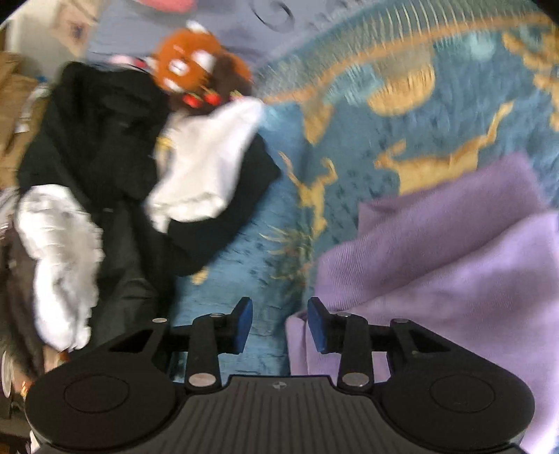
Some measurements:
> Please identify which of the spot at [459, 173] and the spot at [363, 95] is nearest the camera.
It looks like the spot at [459, 173] is nearer.
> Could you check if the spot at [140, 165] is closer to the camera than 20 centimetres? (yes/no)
No
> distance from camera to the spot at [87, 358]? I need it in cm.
Around 5.2 centimetres.
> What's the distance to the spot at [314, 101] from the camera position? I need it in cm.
Roughly 30.7 centimetres from the viewpoint.
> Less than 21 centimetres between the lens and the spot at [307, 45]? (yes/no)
No
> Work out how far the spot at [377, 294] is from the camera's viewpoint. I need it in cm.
Close to 18.8 centimetres.
